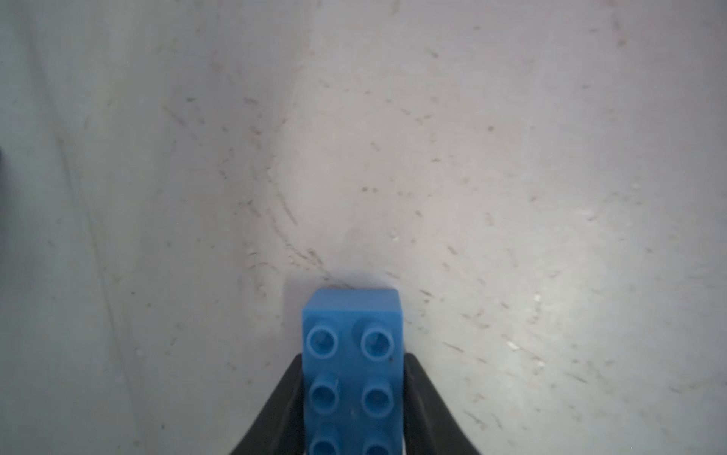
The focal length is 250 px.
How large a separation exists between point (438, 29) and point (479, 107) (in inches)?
1.15

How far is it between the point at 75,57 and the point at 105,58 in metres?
0.016

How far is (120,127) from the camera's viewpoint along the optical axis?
111 mm

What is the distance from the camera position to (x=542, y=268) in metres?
0.088

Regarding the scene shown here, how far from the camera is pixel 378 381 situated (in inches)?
3.00

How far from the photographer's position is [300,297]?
0.103m

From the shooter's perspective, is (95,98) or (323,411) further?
(95,98)

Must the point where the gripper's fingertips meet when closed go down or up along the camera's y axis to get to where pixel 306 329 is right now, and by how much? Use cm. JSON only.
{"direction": "up", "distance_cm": 2.0}

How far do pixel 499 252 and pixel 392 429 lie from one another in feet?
0.211

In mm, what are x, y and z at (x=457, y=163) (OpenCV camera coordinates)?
(35, -20, 90)

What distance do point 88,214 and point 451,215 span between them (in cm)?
15.8

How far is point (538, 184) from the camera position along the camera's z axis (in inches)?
3.40

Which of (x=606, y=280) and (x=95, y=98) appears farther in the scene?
(x=95, y=98)

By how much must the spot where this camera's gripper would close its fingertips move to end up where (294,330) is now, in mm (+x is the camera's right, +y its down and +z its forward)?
(-26, -10, 9)

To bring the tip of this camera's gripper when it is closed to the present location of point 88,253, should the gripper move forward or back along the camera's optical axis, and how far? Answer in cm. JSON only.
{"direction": "forward", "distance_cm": 2.2}

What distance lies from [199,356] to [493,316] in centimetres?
12.2

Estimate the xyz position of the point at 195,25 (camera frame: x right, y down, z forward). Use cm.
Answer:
(-6.5, -7.5, 10.3)

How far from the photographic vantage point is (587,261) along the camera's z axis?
85 millimetres

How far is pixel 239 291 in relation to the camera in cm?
10.7

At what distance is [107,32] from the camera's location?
0.109 m

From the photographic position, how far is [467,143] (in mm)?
89

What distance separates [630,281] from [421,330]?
0.229 ft

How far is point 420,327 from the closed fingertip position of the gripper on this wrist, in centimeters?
2.7

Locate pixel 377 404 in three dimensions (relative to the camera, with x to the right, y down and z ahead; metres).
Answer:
(0.006, 0.051, 0.077)
